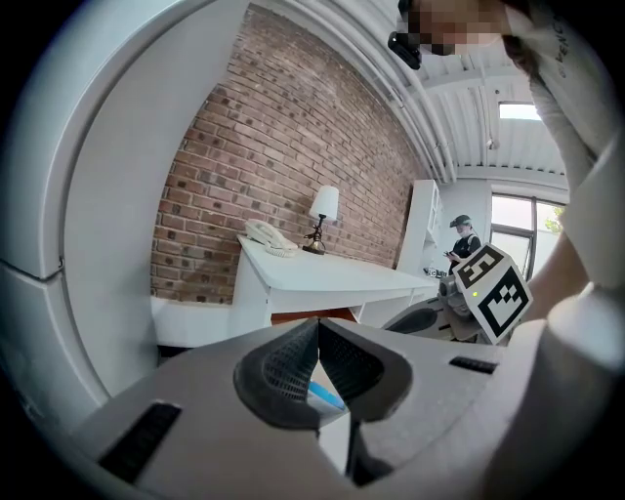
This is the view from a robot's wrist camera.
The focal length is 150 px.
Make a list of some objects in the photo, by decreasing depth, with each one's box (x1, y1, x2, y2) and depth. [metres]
1. white shelf cabinet: [397, 180, 442, 277], 1.429 m
2. white table lamp: [303, 186, 339, 255], 0.752 m
3. white telephone: [245, 219, 298, 258], 0.533 m
4. white desk: [229, 236, 433, 336], 0.210 m

